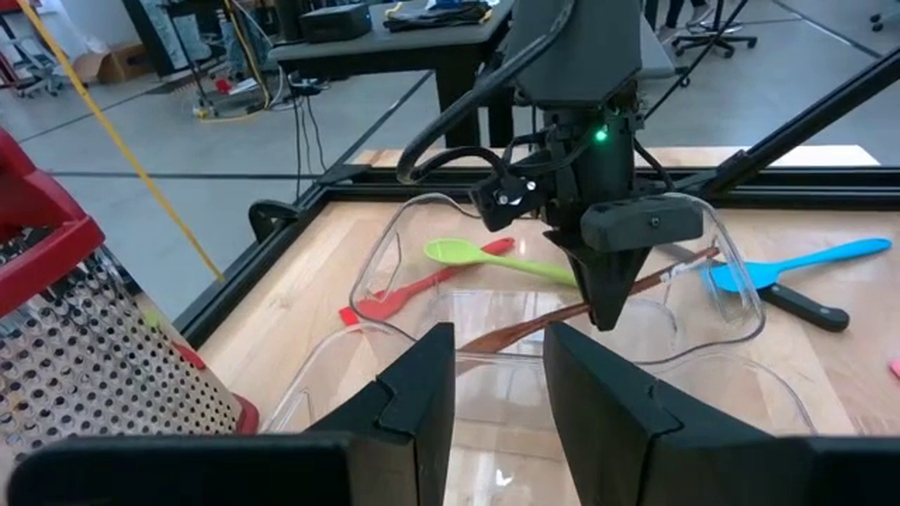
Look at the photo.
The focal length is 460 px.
Input: how much further does the gripper need to advance to be level with the red spoon
[1] 14.4 centimeters [2] 31.7 centimeters
Output: [2]
Input: sideways move needed to align with the red spoon?
[1] 8.5 centimeters left [2] 8.5 centimeters right
Output: [1]
